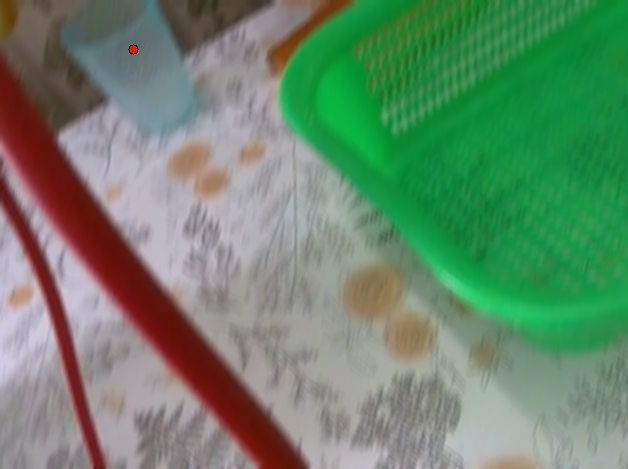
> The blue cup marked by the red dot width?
7.0 centimetres
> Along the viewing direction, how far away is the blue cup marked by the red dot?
48.3 centimetres
